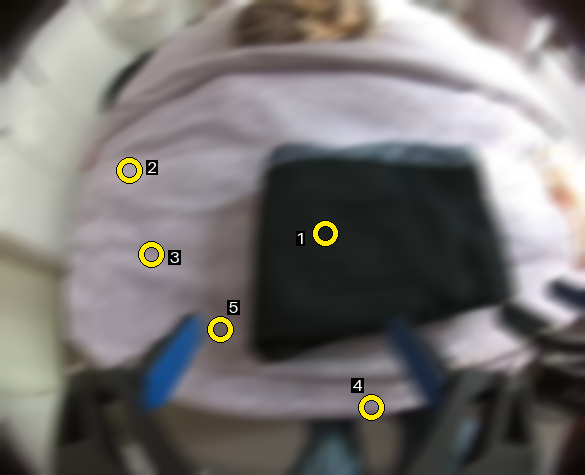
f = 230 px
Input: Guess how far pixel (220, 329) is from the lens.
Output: The depth is 19.9 centimeters.
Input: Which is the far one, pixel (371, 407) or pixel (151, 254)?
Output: Pixel (151, 254) is farther.
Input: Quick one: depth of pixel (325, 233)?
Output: 16.8 centimeters from the camera.
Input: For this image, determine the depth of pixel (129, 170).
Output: About 28.3 centimeters from the camera.
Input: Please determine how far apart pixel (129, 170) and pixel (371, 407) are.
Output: Straight line: 45.1 centimeters.
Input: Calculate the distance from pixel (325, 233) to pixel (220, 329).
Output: Approximately 13.3 centimeters.
